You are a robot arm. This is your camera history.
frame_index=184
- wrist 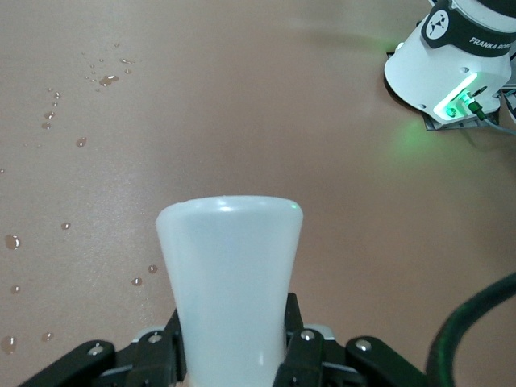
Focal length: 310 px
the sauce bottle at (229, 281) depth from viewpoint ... 12.6 centimetres
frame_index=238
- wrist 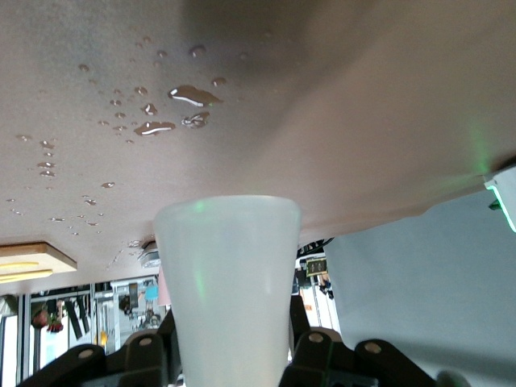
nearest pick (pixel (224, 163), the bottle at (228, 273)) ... the bottle at (228, 273)
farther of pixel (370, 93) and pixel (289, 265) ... pixel (370, 93)
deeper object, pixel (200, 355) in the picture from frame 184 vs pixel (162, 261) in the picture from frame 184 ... pixel (162, 261) in the picture from frame 184
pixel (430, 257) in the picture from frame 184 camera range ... 40.4 centimetres
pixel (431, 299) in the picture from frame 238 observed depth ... 144.9 centimetres
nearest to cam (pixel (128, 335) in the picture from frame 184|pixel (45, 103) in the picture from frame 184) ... pixel (128, 335) in the picture from frame 184
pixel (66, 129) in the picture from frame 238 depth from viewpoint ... 17.8 centimetres
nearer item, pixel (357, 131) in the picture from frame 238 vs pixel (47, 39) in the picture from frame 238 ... pixel (47, 39) in the picture from frame 238
